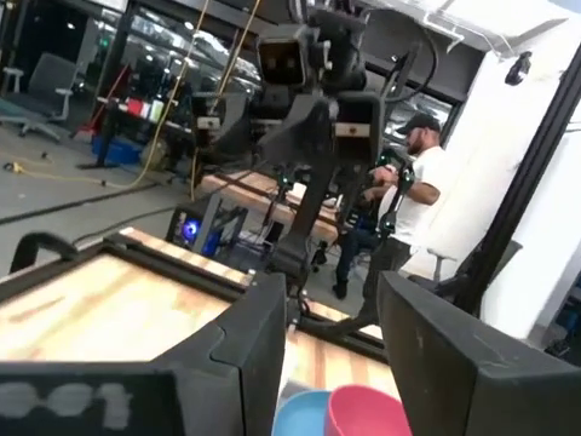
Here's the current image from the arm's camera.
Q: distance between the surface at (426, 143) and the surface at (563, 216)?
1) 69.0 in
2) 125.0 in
1)
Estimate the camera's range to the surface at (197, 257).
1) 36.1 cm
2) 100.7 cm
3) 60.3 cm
2)
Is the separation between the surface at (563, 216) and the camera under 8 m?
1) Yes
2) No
1)
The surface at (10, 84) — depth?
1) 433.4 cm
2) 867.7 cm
1)
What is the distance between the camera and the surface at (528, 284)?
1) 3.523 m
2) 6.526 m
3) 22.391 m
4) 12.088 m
1)
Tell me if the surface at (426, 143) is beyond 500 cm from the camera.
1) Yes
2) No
2)
